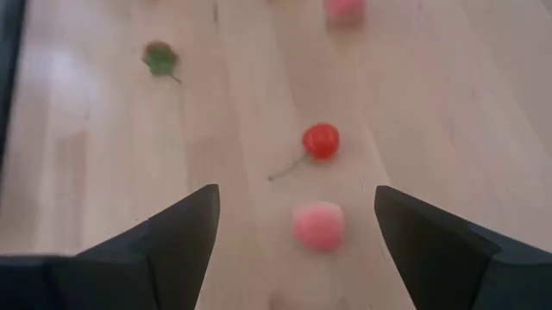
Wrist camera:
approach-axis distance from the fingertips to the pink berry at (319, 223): 4 centimeters
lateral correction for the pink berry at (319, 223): right
